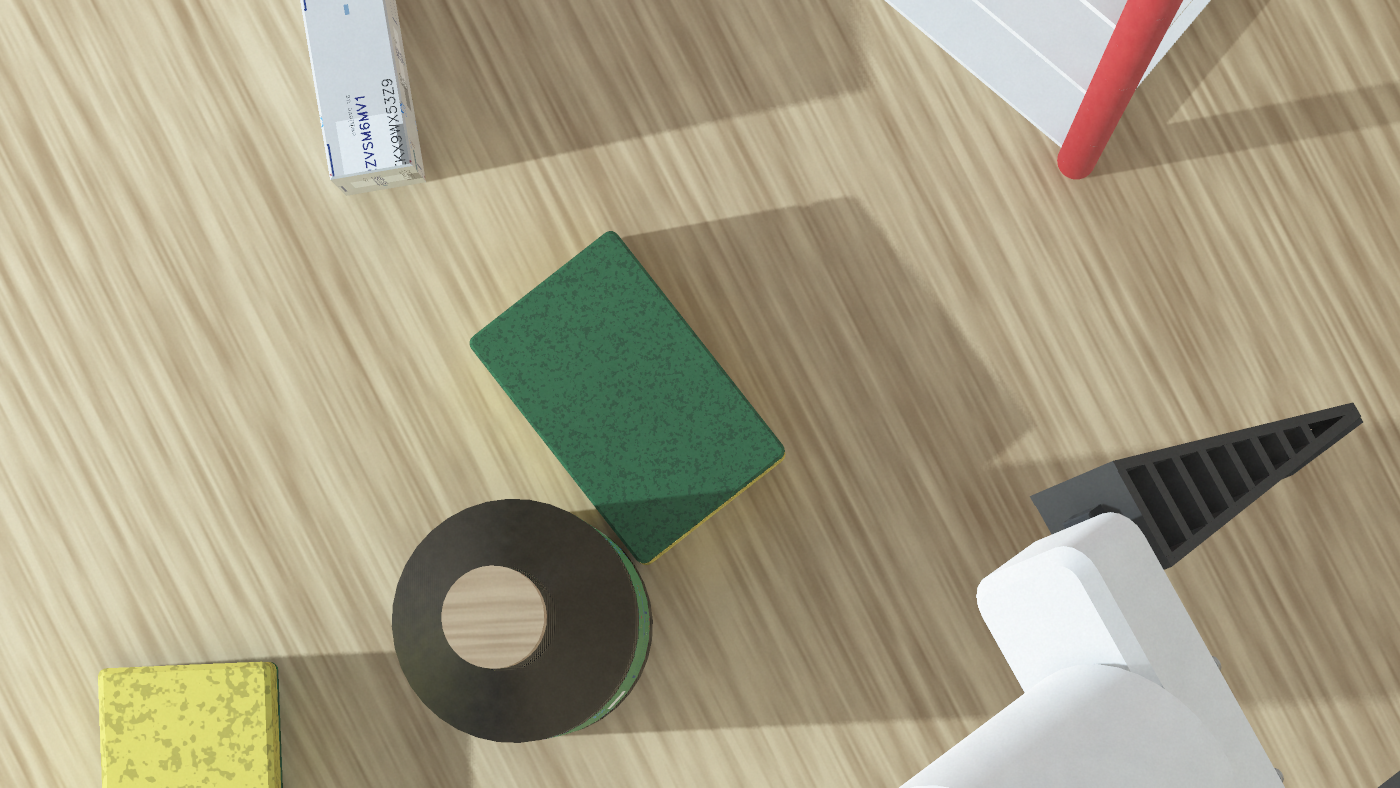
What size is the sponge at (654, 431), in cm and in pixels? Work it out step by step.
Real size ≈ 9.7 cm
Opposite edges: (539, 285), (717, 511)
Size in pixels = sqrt((717 - 539)^2 + (511 - 285)^2) = 288 px
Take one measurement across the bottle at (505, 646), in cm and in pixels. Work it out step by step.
Real size ≈ 7.5 cm
Opposite edges: (454, 727), (585, 522)
Size in pixels = sqrt((585 - 454)^2 + (727 - 522)^2) = 243 px
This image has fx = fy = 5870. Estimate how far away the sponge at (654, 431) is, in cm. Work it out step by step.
Distance = focal length * real size / size in pixels = 5870 * 9.7 / 288 = 197.7 cm
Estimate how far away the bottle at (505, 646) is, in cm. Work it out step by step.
Distance = focal length * real size / size in pixels = 5870 * 7.5 / 243 = 181.2 cm
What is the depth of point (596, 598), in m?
1.801
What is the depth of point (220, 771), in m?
1.979
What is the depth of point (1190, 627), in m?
1.534
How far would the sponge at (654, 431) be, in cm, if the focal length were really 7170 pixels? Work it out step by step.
Distance = focal length * real size / size in pixels = 7170 * 9.7 / 288 = 241.5 cm
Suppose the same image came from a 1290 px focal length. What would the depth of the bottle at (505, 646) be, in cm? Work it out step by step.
Distance = focal length * real size / size in pixels = 1290 * 7.5 / 243 = 39.8 cm
